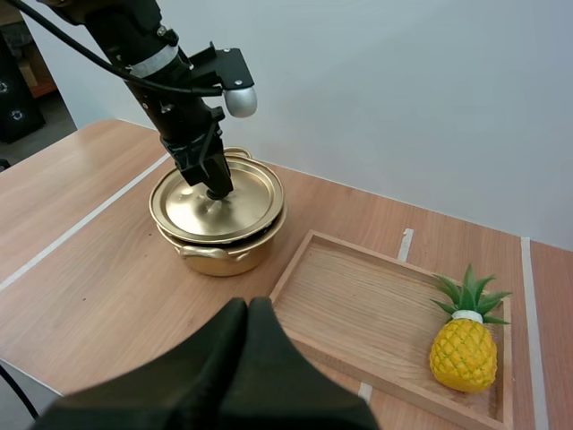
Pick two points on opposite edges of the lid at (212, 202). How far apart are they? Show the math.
True size ≈ 16.6 cm
Endpoints: (155, 219), (280, 183)
Size in the image = √((280 − 155)² + (219 − 183)²) = 130 px
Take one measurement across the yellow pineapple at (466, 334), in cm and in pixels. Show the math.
True size ≈ 12.1 cm
Endpoints: (460, 390), (474, 274)
Size in the image = √((474 − 460)² + (390 − 274)²) = 117 px
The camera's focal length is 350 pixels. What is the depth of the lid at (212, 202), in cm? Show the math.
Distance from the camera = focal length × true size ÷ size in the image = 350 × 16.6 ÷ 130 = 44.7 cm
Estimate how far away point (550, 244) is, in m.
0.51
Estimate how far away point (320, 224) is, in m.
0.53
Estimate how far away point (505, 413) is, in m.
0.32
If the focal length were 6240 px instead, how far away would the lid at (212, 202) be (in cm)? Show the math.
Distance from the camera = focal length × true size ÷ size in the image = 6240 × 16.6 ÷ 130 = 796.8 cm
